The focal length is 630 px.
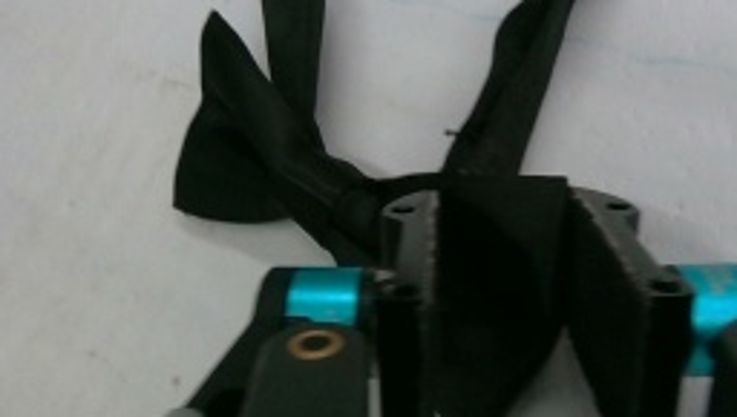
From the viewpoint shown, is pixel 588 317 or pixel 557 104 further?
pixel 557 104

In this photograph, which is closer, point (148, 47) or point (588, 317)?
point (588, 317)

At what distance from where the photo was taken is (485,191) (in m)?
0.094

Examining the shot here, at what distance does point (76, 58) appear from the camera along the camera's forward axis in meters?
0.197

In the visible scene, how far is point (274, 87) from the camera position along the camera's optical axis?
0.472ft

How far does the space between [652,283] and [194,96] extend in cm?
13.5

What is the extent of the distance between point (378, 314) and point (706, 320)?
0.126 feet

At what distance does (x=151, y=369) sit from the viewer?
5.72 inches

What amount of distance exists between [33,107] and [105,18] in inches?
1.34

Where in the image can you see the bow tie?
(292,148)

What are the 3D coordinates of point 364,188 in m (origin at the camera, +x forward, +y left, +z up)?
(0.115, 0.000, 0.004)

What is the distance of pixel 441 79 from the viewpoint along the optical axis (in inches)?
5.42

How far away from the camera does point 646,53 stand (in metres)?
0.118

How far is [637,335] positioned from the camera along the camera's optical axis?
0.066m

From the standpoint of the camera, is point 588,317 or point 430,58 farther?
point 430,58

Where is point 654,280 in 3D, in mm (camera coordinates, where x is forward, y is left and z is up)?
(66, -32, -8)

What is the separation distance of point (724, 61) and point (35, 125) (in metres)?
0.183

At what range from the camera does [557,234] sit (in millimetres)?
92
